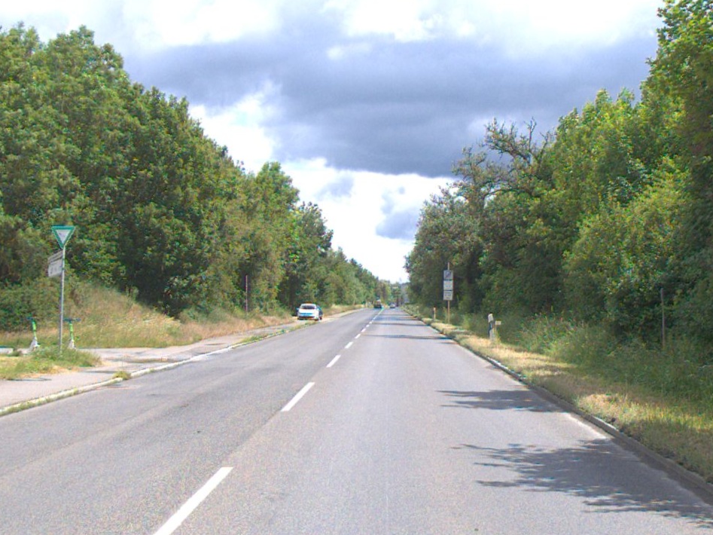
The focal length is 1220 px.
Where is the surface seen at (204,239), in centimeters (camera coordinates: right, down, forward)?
(-690, -120, 5586)

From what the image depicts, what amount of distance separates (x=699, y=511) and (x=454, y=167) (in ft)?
162

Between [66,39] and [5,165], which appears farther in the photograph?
[66,39]

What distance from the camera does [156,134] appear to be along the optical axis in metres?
53.2

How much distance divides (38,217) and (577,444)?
125 feet

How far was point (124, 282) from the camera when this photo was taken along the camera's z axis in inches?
2050

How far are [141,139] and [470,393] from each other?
116 ft

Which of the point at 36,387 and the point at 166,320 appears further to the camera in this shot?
the point at 166,320

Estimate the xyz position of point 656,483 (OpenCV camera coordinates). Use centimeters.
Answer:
(266, 182, 1062)

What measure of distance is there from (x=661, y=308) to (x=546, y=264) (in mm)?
24983

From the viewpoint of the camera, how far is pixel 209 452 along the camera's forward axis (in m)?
12.7

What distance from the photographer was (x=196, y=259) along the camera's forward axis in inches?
2182

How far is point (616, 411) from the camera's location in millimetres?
15498

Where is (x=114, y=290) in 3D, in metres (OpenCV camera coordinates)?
(-9.97, 0.93, 50.91)

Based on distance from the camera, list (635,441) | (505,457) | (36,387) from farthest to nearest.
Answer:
1. (36,387)
2. (635,441)
3. (505,457)

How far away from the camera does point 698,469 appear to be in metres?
10.9

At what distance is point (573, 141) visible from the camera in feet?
157

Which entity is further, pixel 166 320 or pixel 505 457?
pixel 166 320

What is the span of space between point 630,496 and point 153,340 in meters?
36.0

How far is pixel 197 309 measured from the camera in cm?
6292

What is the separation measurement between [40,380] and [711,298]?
14063 millimetres

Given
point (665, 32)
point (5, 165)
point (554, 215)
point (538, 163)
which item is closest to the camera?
point (665, 32)

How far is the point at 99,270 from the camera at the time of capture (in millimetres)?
50811
